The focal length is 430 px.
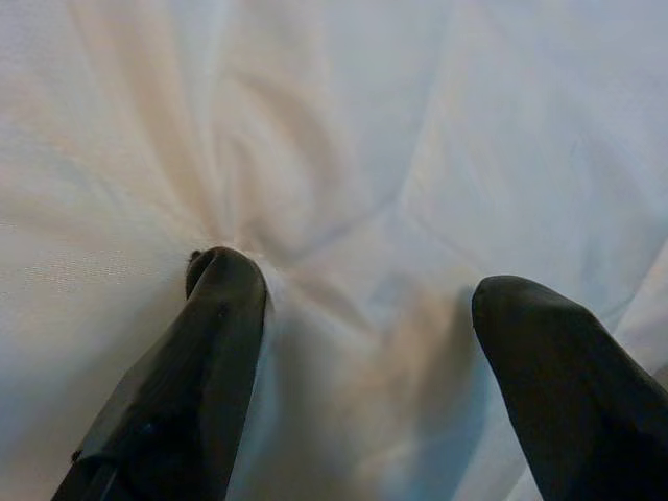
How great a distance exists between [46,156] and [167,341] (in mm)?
47

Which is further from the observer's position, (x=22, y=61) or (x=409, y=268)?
(x=409, y=268)

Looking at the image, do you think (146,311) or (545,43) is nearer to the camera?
(146,311)

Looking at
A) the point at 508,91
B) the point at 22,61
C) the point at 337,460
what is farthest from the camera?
the point at 508,91

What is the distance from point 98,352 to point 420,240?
0.258 feet

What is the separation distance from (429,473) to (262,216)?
76 mm

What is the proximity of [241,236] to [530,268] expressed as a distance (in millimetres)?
83

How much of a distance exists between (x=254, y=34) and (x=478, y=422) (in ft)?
0.362

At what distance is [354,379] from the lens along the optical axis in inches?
3.92

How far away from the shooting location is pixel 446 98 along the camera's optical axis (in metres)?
0.113

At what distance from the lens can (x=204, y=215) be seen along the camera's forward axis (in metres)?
0.095

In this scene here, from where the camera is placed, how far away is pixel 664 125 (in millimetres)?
149

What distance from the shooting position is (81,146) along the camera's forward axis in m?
0.084

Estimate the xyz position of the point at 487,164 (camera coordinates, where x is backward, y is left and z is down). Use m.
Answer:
(-0.119, -0.043, -0.024)

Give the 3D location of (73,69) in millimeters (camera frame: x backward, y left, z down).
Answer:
(-83, 52, -36)

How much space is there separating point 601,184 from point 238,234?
0.364 feet

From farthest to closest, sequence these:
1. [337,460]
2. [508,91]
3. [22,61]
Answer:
[508,91]
[337,460]
[22,61]

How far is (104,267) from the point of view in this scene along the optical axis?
0.088 m

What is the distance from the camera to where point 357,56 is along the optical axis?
0.105 metres

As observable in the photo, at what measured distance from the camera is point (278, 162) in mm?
100

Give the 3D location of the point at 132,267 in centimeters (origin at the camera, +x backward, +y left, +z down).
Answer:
(-9.1, 4.3, 0.4)

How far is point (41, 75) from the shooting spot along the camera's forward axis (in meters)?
0.081
